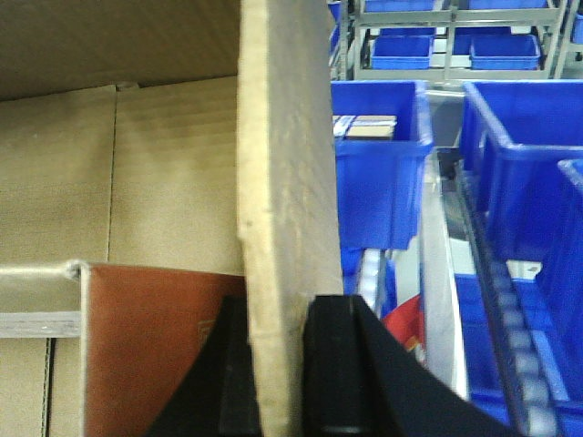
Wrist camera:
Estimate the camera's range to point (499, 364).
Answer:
49.3 cm
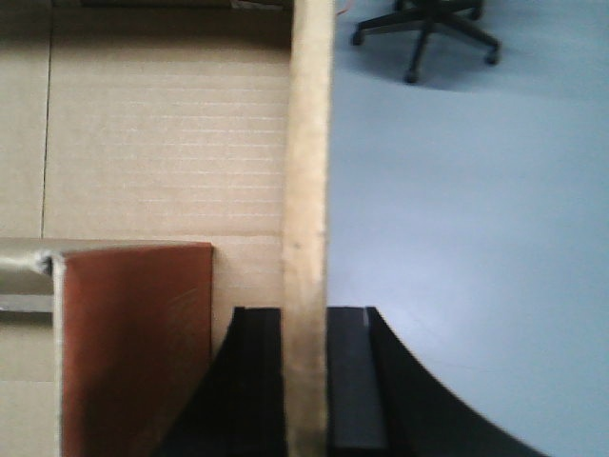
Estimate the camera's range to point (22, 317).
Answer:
26.8 cm
